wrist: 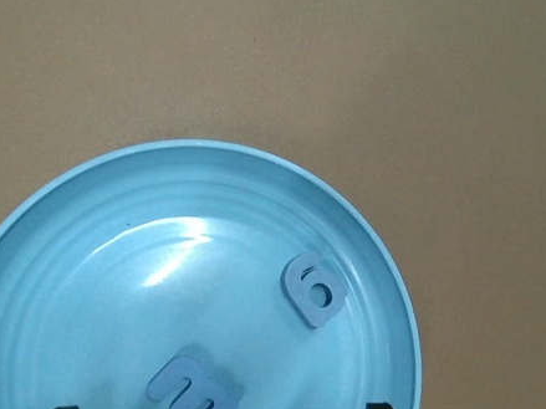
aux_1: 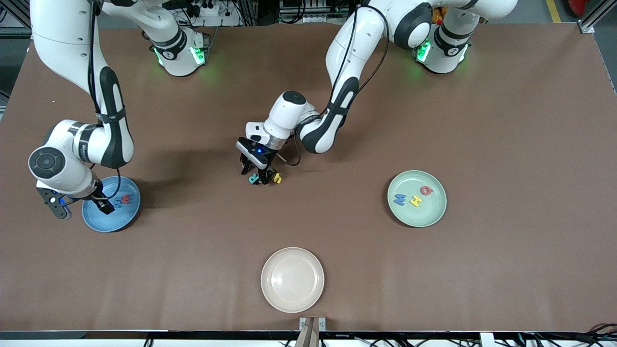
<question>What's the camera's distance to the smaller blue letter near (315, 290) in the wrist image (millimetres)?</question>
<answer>230 mm</answer>
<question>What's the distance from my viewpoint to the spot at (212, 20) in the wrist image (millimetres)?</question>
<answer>246 mm</answer>
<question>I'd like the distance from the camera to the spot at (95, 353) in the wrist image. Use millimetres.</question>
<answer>205 mm</answer>
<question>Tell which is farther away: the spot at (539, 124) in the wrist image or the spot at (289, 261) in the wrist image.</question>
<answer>the spot at (539, 124) in the wrist image</answer>
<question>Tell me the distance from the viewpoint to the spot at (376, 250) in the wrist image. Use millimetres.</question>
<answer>220 mm</answer>
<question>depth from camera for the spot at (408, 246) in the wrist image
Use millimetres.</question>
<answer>251 mm</answer>
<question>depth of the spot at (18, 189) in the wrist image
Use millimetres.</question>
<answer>212 mm</answer>
